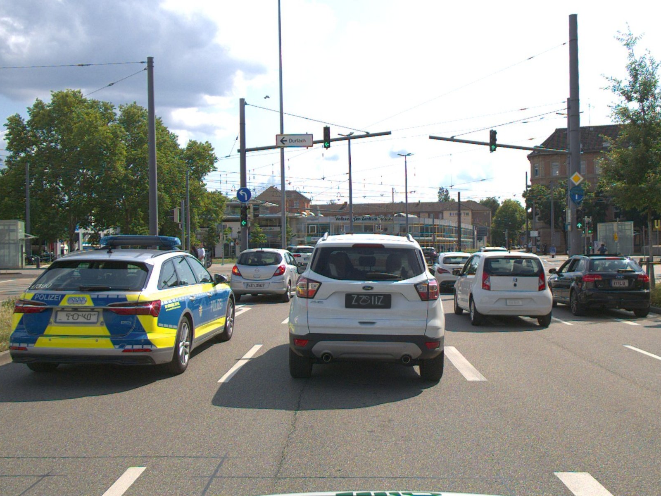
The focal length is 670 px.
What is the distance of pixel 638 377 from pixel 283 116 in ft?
93.3

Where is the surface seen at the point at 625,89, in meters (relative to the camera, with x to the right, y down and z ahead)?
(8.63, -4.43, 19.22)

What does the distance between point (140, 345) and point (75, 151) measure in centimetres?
7630

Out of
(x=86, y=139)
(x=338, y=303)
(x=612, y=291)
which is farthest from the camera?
(x=86, y=139)

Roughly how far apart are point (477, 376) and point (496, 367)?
72 cm

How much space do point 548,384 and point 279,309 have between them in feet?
32.6

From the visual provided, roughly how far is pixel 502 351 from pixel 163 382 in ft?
16.8

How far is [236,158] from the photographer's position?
2685 centimetres

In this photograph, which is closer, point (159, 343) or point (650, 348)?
point (159, 343)

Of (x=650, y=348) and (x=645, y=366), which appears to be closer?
(x=645, y=366)

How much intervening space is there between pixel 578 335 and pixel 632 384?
4.30 metres

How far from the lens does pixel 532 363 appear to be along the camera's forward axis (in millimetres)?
8960

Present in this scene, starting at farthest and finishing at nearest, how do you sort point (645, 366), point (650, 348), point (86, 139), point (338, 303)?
point (86, 139), point (650, 348), point (645, 366), point (338, 303)

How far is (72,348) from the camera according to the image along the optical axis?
7074mm

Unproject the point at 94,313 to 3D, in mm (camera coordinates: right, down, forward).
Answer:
(-2491, 654, 7131)

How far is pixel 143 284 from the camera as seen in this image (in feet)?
23.9

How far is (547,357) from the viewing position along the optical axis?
9.50 m

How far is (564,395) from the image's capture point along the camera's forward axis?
7.05m

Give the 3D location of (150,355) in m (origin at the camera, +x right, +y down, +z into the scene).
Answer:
(-1.91, 1.10, 7.20)

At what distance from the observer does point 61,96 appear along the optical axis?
260ft

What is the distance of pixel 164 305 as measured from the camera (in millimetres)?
7649

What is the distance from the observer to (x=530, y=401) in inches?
267
